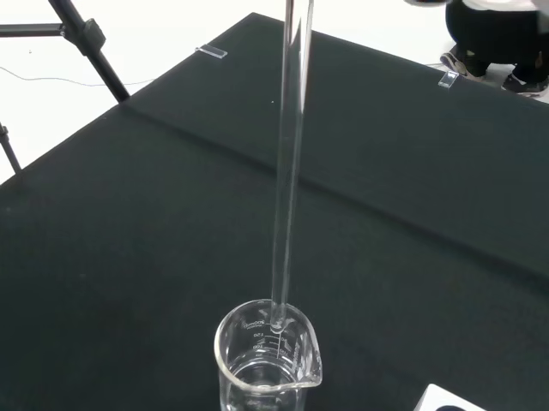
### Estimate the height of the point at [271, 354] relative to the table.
Its height is 3.7cm.

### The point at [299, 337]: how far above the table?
It's 8.0cm up.

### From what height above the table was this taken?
It's 40.2cm up.

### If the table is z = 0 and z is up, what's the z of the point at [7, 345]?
Its height is 0.0cm.

